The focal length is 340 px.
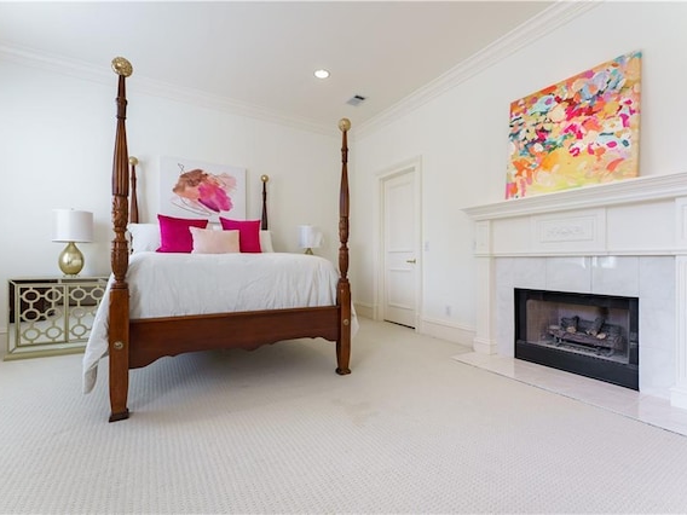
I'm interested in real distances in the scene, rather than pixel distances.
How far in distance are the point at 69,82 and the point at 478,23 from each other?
390 centimetres

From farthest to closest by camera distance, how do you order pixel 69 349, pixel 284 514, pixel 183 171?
pixel 183 171 → pixel 69 349 → pixel 284 514

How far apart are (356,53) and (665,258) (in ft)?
9.46

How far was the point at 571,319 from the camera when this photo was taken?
8.62 feet

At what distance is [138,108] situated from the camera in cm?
380

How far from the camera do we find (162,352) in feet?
6.27

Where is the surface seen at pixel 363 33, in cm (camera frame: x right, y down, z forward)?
(17, -190, 288)

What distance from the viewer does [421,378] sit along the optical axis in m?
2.39

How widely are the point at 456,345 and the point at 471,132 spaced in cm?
209

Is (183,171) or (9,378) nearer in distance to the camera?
(9,378)

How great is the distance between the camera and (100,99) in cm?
359

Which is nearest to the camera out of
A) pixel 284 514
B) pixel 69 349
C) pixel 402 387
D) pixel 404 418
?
pixel 284 514

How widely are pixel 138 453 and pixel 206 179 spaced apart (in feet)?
10.8

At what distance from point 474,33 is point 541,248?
1.89 m

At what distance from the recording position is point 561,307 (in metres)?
2.69

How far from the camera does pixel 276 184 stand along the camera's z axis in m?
4.65

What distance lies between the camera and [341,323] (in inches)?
97.1

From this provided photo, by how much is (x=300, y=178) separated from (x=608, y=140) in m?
3.54

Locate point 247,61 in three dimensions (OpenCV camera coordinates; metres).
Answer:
(-0.94, -1.93, 3.35)

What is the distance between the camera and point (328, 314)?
245cm

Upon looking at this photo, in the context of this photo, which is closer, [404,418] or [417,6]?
[404,418]

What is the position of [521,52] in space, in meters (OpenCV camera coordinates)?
(1.52, -1.74, 2.85)

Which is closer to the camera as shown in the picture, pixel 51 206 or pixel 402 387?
pixel 402 387
